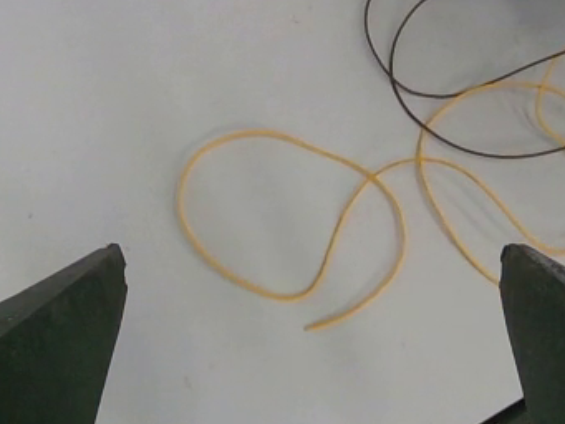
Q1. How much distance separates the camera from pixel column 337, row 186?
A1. 37.3 cm

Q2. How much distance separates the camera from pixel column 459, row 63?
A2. 38.9 cm

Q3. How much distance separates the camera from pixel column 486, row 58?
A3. 39.0 cm

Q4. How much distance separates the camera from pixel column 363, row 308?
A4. 36.2 cm

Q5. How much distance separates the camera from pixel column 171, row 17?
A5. 38.5 cm

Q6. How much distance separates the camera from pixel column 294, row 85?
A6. 38.2 cm

